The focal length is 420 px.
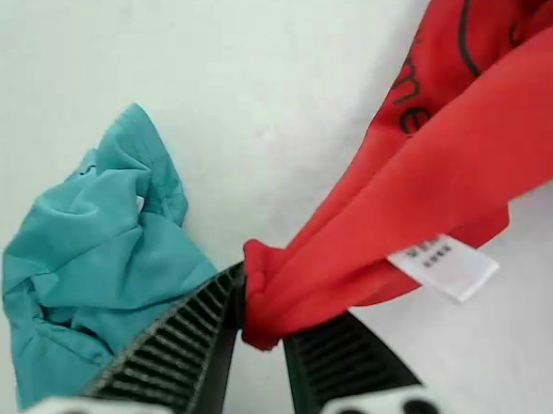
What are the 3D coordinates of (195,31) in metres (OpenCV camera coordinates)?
(-0.055, -0.118, 0.291)

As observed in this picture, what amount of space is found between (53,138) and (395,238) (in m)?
0.31

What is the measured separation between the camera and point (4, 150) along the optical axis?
36.7 centimetres

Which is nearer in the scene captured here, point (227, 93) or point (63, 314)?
point (63, 314)

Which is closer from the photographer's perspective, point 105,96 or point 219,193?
point 219,193

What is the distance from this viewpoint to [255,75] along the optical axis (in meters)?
0.26

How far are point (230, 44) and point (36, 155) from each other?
0.19 metres

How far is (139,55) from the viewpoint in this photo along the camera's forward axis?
31.1 cm

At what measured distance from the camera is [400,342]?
20.0 cm

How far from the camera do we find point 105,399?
3.06 inches

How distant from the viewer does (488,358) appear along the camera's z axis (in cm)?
18.3

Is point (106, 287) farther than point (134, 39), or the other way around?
point (134, 39)

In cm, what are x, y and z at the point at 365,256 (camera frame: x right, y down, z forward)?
(2.4, 1.3, 11.1)

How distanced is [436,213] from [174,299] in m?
0.16

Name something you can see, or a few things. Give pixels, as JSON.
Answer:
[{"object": "white tag", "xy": [445, 265]}]

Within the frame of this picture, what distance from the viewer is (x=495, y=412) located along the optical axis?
0.18m

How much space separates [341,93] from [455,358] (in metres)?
0.14

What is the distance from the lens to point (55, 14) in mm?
368
